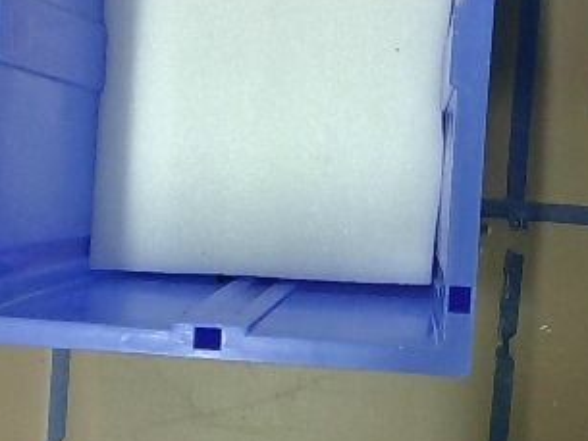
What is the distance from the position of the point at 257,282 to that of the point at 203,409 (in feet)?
0.290

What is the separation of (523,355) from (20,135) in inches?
10.67

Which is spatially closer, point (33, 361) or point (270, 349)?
point (270, 349)

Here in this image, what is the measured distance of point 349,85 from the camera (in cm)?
43.7

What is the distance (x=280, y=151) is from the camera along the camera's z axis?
44.4 cm

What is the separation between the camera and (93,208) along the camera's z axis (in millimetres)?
457

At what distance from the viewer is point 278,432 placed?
0.487 m

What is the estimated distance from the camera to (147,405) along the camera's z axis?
0.497m

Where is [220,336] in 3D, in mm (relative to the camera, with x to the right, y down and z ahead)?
(-28, 44, 344)

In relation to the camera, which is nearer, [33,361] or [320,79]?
[320,79]

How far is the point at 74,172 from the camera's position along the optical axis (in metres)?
0.436

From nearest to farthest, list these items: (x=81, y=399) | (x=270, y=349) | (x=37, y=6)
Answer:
(x=270, y=349) < (x=37, y=6) < (x=81, y=399)

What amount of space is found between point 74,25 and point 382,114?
0.149 m

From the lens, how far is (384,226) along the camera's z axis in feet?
1.435

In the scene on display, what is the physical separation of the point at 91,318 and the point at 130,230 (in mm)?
99

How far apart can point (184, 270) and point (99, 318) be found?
92mm

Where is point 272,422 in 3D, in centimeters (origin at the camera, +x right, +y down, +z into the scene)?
(-1.1, 11.0, 48.7)

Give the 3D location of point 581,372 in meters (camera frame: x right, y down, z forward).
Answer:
(0.152, 0.081, 0.461)

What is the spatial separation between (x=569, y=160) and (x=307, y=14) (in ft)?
0.508

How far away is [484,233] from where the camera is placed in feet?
1.524

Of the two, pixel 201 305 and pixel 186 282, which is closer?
pixel 201 305

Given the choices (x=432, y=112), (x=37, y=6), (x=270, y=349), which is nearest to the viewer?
(x=270, y=349)

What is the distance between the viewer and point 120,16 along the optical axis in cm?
45.2
